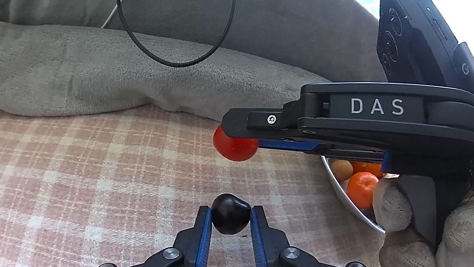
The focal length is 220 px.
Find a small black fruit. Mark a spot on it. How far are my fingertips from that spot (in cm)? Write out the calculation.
Where the fingertips would meet: pixel (230, 212), depth ≈ 13.1 cm
Small black fruit: pixel (230, 213), depth ≈ 12.0 cm
Forward = object depth - fingertip depth = 12.0 - 13.1 = -1.1 cm
Right of the fingertips ≈ 0.0 cm
Down from the fingertips ≈ -0.2 cm
Total distance = √(forward² + right² + down²) = √((-1.1)² + 0.0² + (-0.2)²) = 1.1 cm
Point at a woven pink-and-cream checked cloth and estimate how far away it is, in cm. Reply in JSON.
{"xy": [94, 189], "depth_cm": 13.4}
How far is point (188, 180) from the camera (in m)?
0.172
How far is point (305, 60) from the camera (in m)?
0.239
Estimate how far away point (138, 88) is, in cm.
17.7
